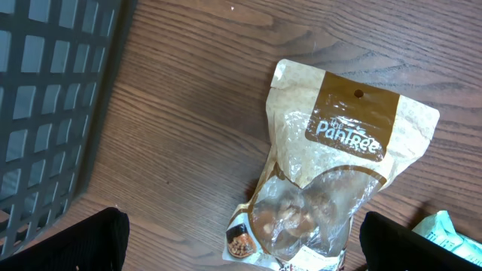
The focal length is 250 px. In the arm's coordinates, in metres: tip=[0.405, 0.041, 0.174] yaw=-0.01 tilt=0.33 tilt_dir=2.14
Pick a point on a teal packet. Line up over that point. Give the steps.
Teal packet: pixel (435, 229)
Spot straight below the gripper: (270, 143)
Error right in the image ~ 0.157 m
Error up in the image ~ -0.072 m
Image right, in the arm's axes = (cos(yaw), sin(yaw)) = (cos(-0.01), sin(-0.01)) = (1.000, -0.010)
Image up, in the arm's axes = (-sin(yaw), cos(yaw)) = (0.010, 1.000)
Move = error right * image right + error up * image up = 0.157 * (1.000, -0.010) + (-0.072) * (0.010, 1.000) = (0.156, -0.074) m
Goal = tip + move = (0.405, 0.041) + (0.156, -0.074) = (0.561, -0.033) m
Distance to move = sqrt(0.156**2 + (-0.074)**2) = 0.173 m
Already lined up (within 0.02 m)? 0.173 >= 0.02, so no
